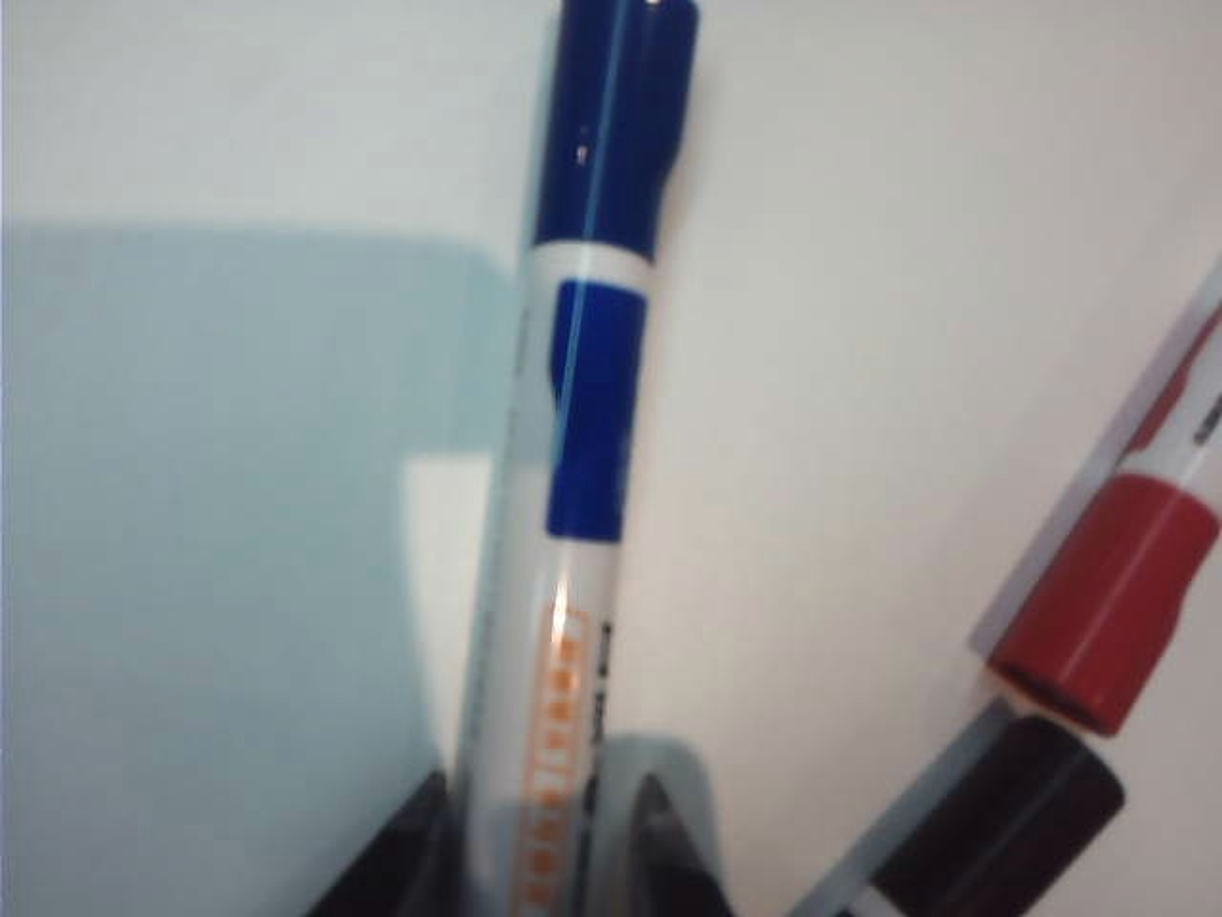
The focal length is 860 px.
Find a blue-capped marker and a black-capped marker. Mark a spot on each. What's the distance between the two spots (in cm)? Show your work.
Blue-capped marker: at (625, 48), depth: about 9.3 cm
Black-capped marker: at (995, 845), depth: about 10.4 cm
Gap across the image: about 10.0 cm
Depth gap = 10.4 - 9.3 = 1.1 cm
Total distance = sqrt(gap across the image^2 + depth gap^2) = sqrt(10.0^2 + 1.1^2) = 10.1 cm
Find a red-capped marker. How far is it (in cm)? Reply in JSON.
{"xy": [1083, 644], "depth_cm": 10.8}
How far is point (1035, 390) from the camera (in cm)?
12.2
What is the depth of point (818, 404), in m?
0.115
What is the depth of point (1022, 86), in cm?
12.3
